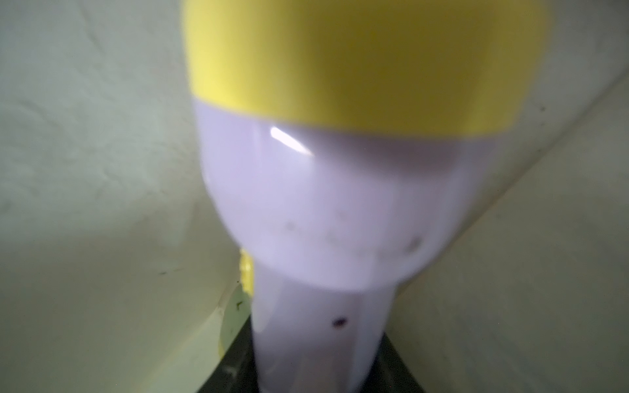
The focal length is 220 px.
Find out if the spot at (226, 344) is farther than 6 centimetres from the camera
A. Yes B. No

A. Yes

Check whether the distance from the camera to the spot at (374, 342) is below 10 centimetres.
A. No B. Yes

B. Yes

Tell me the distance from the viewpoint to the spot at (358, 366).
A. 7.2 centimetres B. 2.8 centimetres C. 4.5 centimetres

A. 7.2 centimetres

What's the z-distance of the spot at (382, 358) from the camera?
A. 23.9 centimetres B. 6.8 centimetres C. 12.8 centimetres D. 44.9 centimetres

B. 6.8 centimetres

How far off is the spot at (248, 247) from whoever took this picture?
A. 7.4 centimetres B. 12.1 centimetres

A. 7.4 centimetres

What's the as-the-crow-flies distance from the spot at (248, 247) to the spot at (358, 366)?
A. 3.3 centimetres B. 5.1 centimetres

B. 5.1 centimetres

